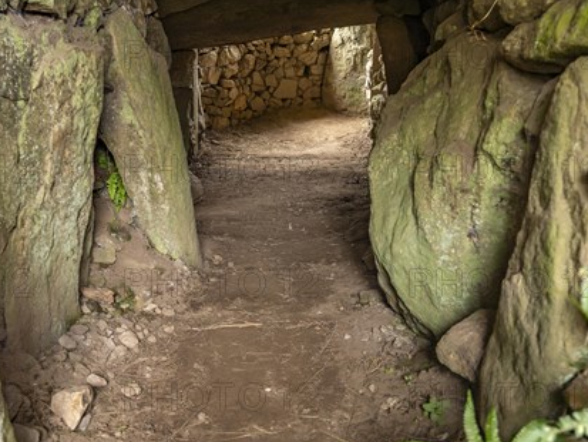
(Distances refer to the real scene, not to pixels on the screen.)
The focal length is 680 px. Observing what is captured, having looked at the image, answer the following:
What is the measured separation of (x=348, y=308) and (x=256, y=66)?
34.8ft

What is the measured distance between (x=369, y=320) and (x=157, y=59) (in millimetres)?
2625

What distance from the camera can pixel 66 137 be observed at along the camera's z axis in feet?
12.6

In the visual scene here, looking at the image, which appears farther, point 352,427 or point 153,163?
point 153,163

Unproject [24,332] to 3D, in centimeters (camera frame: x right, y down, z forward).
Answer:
(-143, 59, 357)

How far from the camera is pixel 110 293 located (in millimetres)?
4494

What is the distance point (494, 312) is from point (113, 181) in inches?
108

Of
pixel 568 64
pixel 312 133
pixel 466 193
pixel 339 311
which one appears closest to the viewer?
pixel 568 64

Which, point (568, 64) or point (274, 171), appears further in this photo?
point (274, 171)

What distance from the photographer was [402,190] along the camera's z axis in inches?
178

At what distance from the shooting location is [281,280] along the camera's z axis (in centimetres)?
538

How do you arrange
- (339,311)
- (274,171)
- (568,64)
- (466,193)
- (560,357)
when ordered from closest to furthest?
(560,357) < (568,64) < (466,193) < (339,311) < (274,171)

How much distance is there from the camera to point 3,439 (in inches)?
91.8

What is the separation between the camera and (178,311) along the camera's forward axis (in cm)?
470

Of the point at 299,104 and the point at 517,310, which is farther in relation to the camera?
the point at 299,104

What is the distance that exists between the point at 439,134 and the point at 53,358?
2.64m

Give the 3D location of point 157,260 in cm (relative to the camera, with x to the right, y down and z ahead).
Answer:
(-100, 29, 495)

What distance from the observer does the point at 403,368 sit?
395cm

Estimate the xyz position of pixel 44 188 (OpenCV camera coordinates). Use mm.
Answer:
(-1373, -176, 3695)

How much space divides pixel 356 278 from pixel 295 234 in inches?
53.2

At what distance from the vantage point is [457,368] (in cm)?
348

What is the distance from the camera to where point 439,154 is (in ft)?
13.5

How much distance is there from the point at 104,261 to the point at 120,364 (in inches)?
37.4
